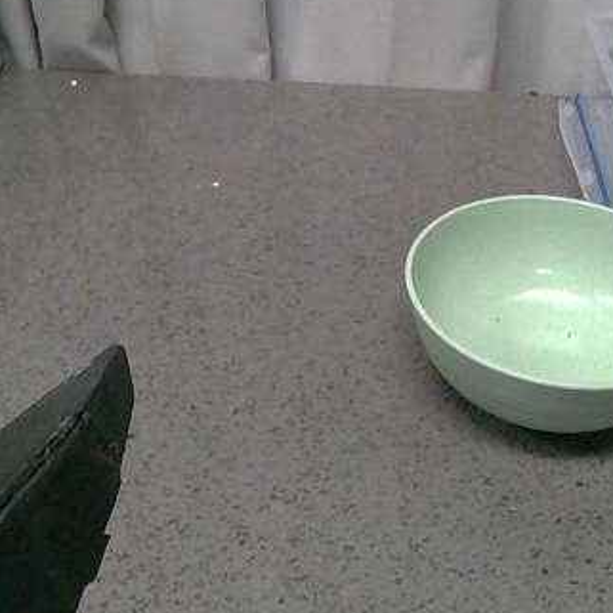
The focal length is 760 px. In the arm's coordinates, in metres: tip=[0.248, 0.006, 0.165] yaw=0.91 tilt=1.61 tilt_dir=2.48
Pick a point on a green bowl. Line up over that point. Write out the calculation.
Green bowl: pixel (562, 310)
Where the gripper would land: below the picture
Offset right in the picture ≈ 0.089 m
Offset up in the picture ≈ 0.242 m
Picture right, in the arm's axes = (cos(yaw), sin(yaw)) = (cos(0.91), sin(0.91)) = (0.614, 0.790)
Picture up, in the arm's axes = (-sin(yaw), cos(yaw)) = (-0.790, 0.614)
Move = offset right × picture right + offset up × picture up = 0.089 × (0.614, 0.790) + 0.242 × (-0.790, 0.614) = (-0.137, 0.219) m
New position = tip + move = (0.248, 0.006) + (-0.137, 0.219) = (0.111, 0.225) m
Length of the move = √((-0.137)² + 0.219²) = 0.258 m
Lined up to begin with (within 0.02 m)? 0.258 ≥ 0.02, so no
